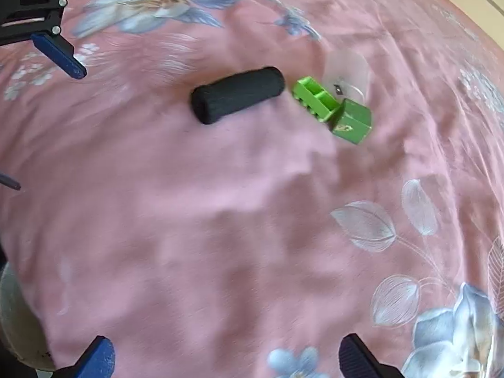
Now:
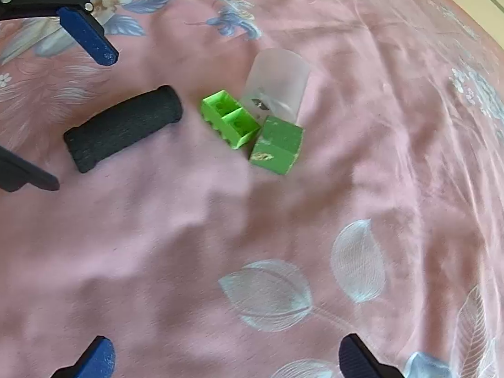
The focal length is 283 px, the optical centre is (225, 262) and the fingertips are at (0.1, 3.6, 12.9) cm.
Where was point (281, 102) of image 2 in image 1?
[356, 87]
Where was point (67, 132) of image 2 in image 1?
[197, 88]
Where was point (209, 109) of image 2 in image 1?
[303, 88]
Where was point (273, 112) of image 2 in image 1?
[348, 96]
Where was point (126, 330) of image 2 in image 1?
[263, 252]
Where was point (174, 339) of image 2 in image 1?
[302, 259]
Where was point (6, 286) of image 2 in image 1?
[133, 216]
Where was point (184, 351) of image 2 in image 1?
[311, 269]
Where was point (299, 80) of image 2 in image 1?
[364, 74]
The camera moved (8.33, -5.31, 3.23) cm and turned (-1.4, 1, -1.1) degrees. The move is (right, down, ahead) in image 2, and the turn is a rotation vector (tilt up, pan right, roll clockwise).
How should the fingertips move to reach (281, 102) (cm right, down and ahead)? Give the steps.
Match in image 1: (356, 87)
Lens distortion: too large to triangulate
Estimated depth ≈ 17.3 cm
Right of the camera ≈ 3.9 cm
Down from the camera ≈ -11.3 cm
From the fingertips = (right, down, depth) - fingertips = (3.9, -11.3, 17.3) - (0.1, 3.6, 12.9) = (3.8, -14.9, 4.4) cm
Would closing now pinch that exact spot? no
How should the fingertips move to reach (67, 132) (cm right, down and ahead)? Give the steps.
Match in image 1: (197, 88)
Lens distortion: too large to triangulate
Estimated depth ≈ 15.2 cm
Right of the camera ≈ -10.6 cm
Down from the camera ≈ -8.6 cm
From the fingertips = (right, down, depth) - fingertips = (-10.6, -8.6, 15.2) - (0.1, 3.6, 12.9) = (-10.7, -12.2, 2.3) cm
Would closing now pinch that exact spot? no
